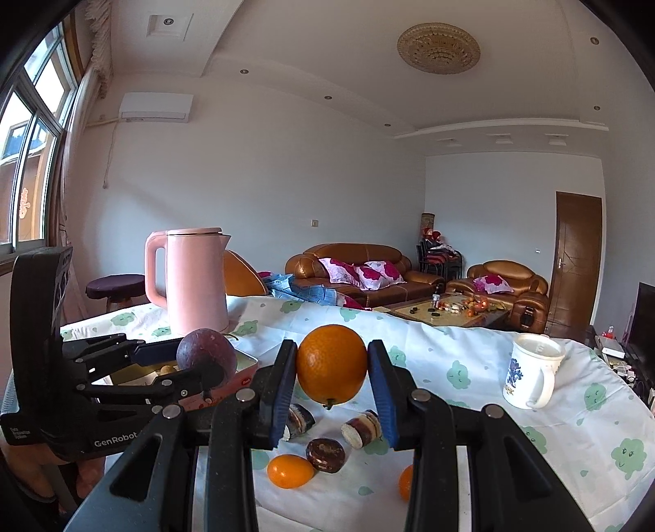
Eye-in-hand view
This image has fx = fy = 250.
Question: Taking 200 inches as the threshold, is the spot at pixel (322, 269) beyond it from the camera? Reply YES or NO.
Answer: NO.

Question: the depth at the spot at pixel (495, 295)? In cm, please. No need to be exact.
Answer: 264 centimeters from the camera.

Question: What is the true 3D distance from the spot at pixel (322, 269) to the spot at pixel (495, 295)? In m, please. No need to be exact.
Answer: Estimated: 2.16 meters.

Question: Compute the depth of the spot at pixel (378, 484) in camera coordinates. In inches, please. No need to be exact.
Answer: Somewhere near 7 inches.

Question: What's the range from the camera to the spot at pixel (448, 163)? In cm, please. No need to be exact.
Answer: Looks like 404 centimeters.

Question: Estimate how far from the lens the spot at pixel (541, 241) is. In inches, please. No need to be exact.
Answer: Maybe 114 inches.

